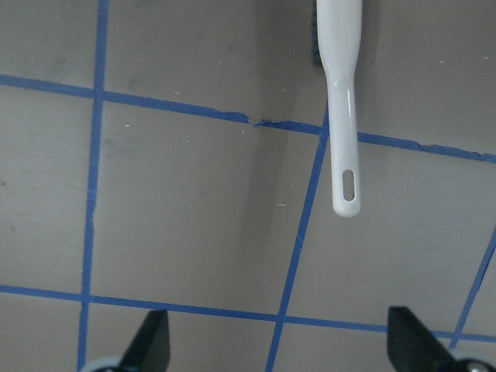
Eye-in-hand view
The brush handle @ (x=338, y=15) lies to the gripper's right.
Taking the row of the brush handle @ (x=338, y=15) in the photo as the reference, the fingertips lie below it.
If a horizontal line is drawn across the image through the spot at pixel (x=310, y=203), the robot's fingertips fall below it.
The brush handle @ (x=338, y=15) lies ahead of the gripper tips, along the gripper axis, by 0.17 metres.
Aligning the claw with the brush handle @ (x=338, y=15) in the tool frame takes 0.06 metres right and 0.19 metres up.
